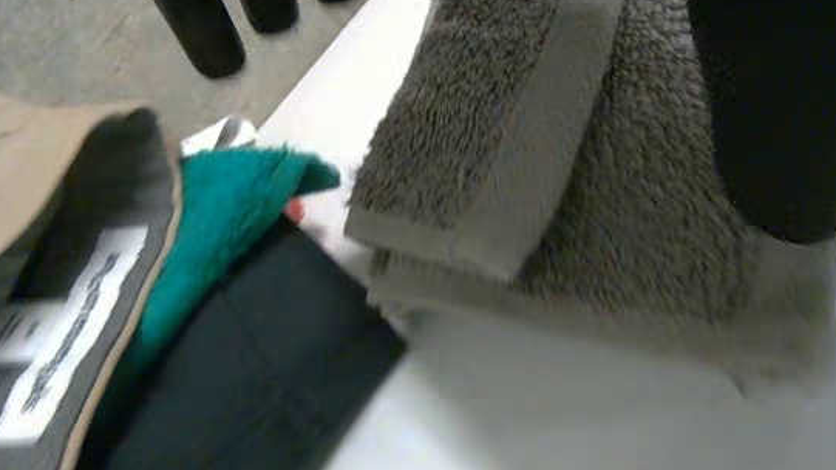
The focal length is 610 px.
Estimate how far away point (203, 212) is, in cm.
19.1
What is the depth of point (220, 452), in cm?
15.1
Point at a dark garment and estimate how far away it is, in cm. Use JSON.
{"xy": [286, 353], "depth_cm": 16.4}
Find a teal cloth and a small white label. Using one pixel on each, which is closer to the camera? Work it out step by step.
Teal cloth: pixel (238, 190), depth ≈ 18.8 cm
Small white label: pixel (39, 391), depth ≈ 15.3 cm
Compare the depths: 15.3 < 18.8
Closer: small white label
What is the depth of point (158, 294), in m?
0.18
